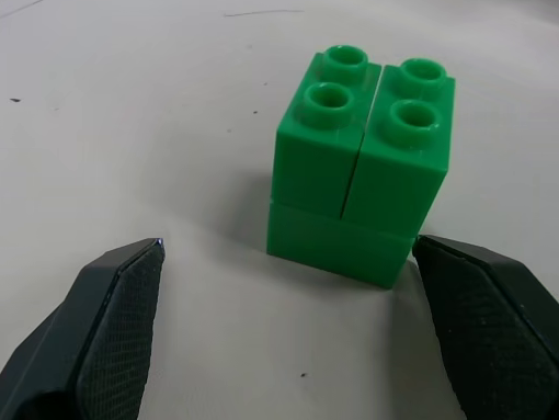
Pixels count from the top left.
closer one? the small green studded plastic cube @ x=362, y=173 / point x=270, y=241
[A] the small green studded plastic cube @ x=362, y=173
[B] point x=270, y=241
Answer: A
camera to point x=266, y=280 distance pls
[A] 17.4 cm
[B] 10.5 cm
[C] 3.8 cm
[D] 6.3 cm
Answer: B
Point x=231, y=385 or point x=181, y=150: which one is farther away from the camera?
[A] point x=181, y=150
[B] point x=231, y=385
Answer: A
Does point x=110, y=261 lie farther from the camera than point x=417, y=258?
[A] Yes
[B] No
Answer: B
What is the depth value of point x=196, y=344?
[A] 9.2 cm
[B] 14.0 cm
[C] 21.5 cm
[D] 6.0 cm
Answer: A
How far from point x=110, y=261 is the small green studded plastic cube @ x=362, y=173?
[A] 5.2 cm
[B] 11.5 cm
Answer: A
